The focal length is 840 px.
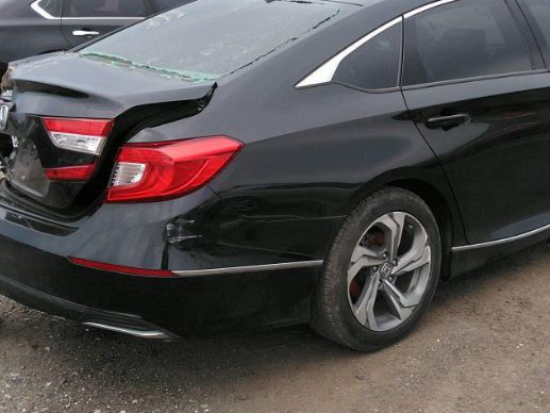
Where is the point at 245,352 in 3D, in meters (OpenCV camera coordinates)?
(-0.13, 0.65, 3.79)

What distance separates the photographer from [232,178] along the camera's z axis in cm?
310

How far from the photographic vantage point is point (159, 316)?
10.2 ft

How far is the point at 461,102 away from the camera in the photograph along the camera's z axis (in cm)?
379

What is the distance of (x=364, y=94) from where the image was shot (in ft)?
11.6

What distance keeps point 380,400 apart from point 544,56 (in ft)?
6.81

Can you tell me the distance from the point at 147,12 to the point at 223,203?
5829 mm

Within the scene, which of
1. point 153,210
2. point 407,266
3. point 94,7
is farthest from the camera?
point 94,7

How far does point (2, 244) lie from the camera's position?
3451 millimetres

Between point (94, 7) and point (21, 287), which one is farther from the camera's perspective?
point (94, 7)

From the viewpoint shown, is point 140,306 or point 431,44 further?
point 431,44

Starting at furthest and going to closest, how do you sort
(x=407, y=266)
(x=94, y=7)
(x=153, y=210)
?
1. (x=94, y=7)
2. (x=407, y=266)
3. (x=153, y=210)

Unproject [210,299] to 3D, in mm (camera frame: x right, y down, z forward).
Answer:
(-236, 345, 3149)

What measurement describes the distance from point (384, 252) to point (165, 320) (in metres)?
1.02

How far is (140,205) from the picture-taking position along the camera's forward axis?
3.09m

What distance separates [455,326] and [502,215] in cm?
60

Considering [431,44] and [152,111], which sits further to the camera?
[431,44]

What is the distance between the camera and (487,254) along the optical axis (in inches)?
160

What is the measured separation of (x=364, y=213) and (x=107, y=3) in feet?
18.2

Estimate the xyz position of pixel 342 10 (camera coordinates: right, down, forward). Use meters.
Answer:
(0.30, -0.89, 3.77)

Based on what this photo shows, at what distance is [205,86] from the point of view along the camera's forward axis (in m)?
3.27

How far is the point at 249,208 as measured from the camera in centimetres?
314

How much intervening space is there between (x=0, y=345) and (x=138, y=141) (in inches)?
55.2
